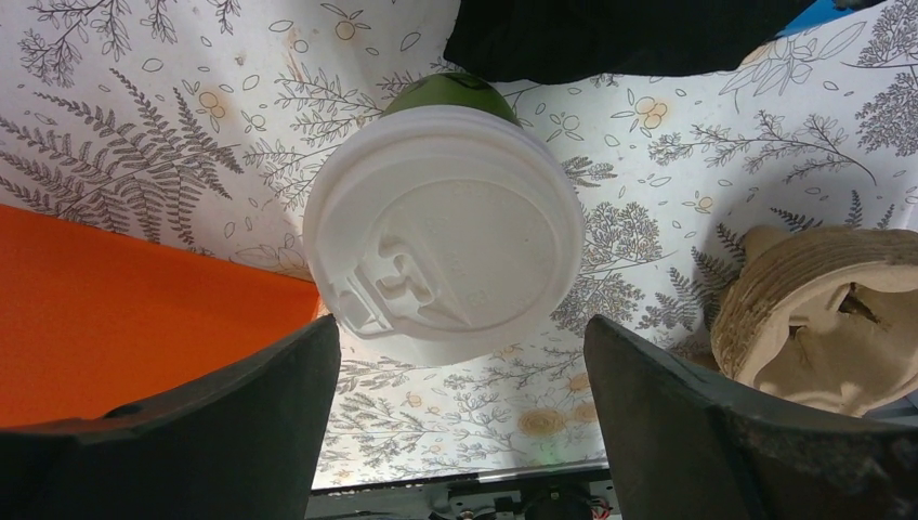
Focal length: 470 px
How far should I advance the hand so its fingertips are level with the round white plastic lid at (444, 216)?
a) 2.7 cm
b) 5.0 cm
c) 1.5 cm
c
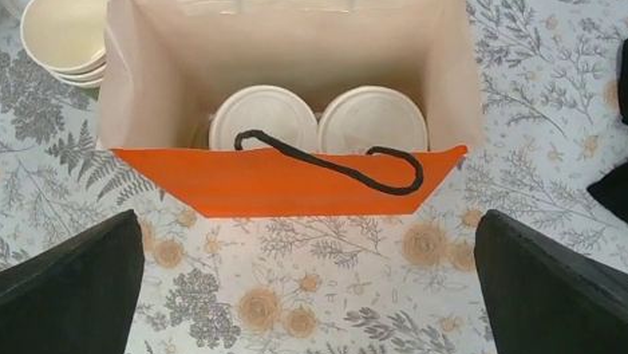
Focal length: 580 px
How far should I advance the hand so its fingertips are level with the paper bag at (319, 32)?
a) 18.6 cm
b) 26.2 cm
b
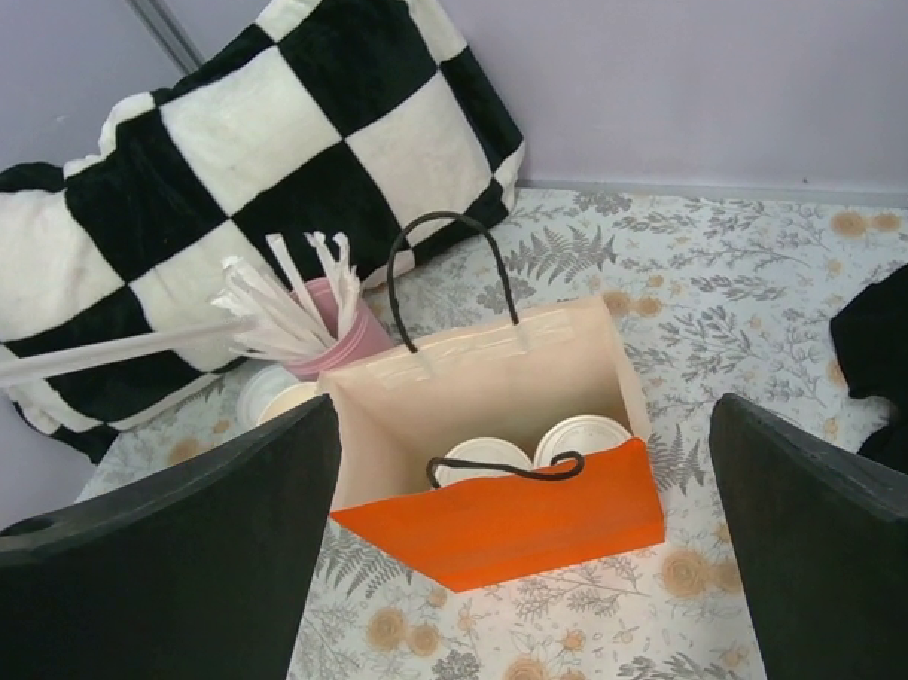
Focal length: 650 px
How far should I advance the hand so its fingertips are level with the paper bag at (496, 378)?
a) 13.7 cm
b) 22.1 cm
b
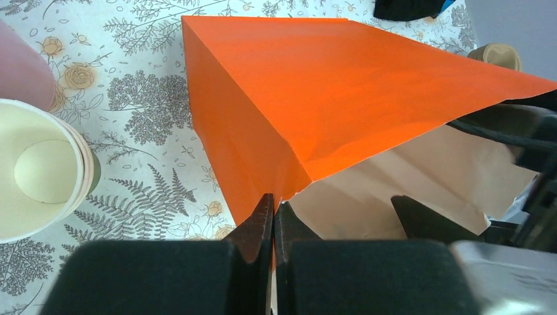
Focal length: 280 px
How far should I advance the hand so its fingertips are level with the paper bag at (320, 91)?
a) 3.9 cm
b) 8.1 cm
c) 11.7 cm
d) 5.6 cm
d
